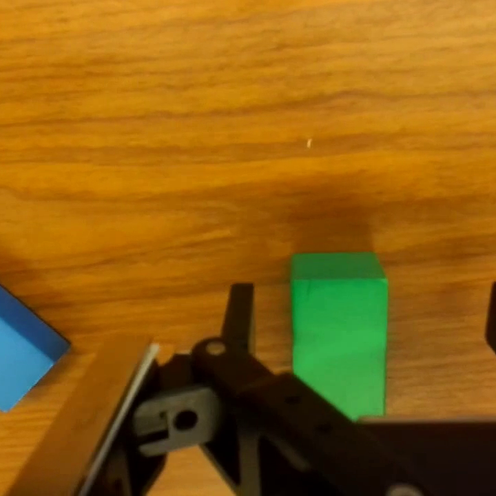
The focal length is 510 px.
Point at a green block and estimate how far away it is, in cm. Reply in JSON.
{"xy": [338, 280], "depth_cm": 15.6}
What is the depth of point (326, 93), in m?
0.172
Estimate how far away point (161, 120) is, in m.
0.176
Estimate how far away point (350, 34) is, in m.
0.168
